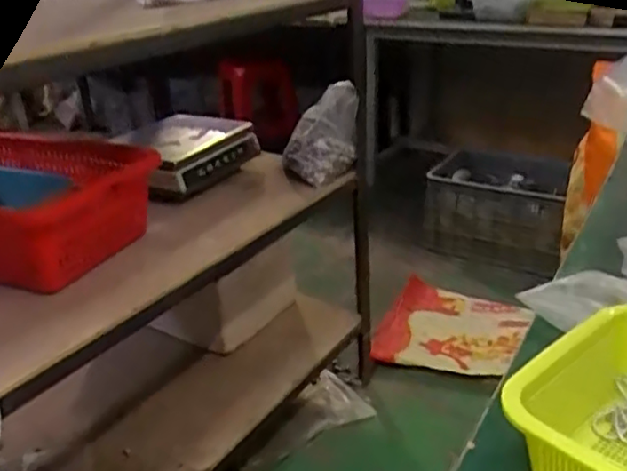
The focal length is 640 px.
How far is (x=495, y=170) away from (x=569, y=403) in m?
1.985

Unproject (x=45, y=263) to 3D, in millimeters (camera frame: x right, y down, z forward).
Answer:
(-418, 44, 995)

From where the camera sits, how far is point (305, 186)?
1405 millimetres

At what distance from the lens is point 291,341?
4.931 ft

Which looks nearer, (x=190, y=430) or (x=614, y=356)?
(x=614, y=356)

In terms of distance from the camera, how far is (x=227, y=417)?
131.0 cm

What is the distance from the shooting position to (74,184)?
1.254m

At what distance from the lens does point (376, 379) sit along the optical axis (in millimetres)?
1628

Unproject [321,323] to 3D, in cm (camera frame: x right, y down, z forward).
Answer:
(2.1, 22.4, 161.3)

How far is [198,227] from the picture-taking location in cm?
123.6

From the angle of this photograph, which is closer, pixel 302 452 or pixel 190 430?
pixel 190 430

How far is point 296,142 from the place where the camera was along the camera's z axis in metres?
1.479

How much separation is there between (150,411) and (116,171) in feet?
1.676

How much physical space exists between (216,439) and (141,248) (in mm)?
400

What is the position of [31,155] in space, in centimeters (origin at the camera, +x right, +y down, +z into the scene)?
(-57.8, -16.5, 130.6)

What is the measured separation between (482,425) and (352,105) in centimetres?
106.3

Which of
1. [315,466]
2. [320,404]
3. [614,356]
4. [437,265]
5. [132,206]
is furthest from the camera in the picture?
[437,265]

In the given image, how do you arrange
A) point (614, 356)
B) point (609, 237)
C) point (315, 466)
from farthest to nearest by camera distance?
point (315, 466)
point (609, 237)
point (614, 356)

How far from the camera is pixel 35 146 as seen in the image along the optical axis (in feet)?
4.276

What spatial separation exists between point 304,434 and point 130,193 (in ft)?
2.227

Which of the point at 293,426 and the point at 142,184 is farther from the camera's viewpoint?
the point at 293,426

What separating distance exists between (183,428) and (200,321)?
13.46 inches

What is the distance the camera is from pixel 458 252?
2.160 meters
